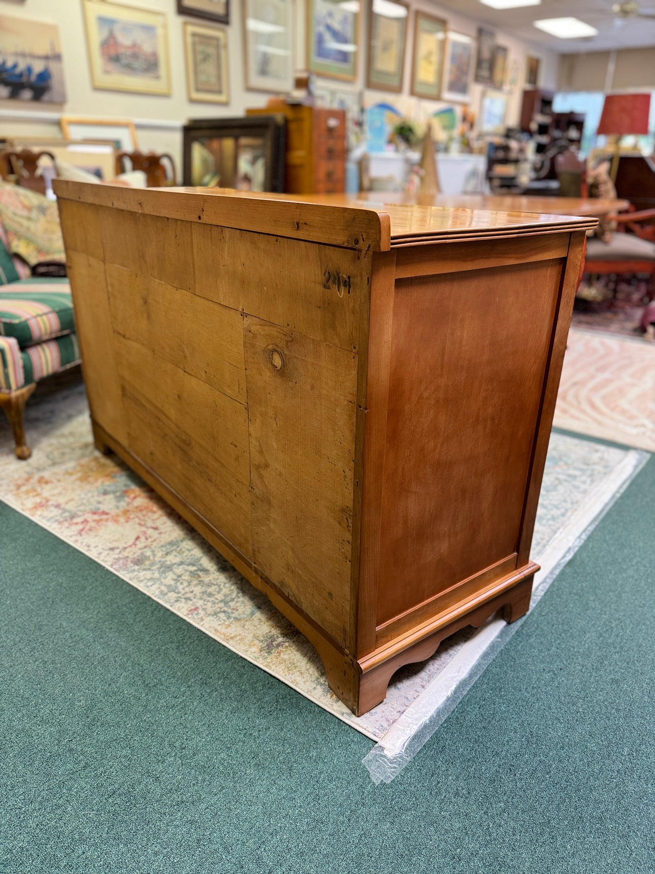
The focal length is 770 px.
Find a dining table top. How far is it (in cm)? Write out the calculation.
Position in the image: (487, 202)
Edges: (320, 197), (626, 207)
Size in pixels = sqrt((626 - 320)^2 + (207 - 197)^2) = 306 px
Real size ≈ 143.7 cm
Distance from the camera = focal length * real size / size in pixels = 770 * 143.7 / 306 = 361.6 cm
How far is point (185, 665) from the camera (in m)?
1.814
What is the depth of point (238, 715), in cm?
167.7
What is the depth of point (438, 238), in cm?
136.4
